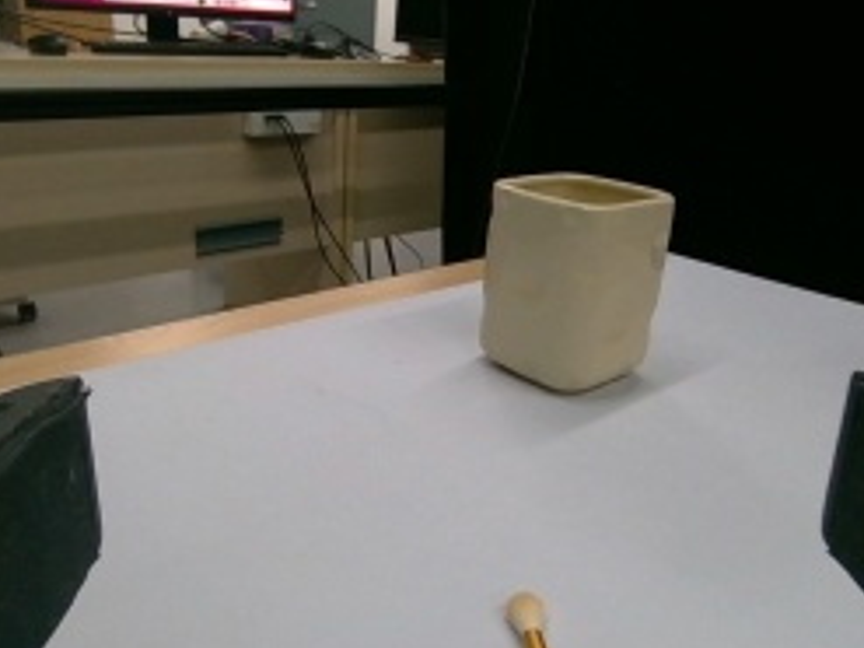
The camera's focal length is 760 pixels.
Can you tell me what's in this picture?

A cream-coloured, squarish container stands on a pale tabletop with the tip of a small brush-like item in front of it, dark gripper fingers at the sides, and a desk with a screen behind.

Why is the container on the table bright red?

The container isn't red; it is a cream or beige colour.

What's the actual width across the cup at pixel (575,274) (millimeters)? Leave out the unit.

99

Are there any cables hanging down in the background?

Yes, some dark cables hang down beneath the desk in the background.

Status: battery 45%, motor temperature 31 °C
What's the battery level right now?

The battery is at 45%.

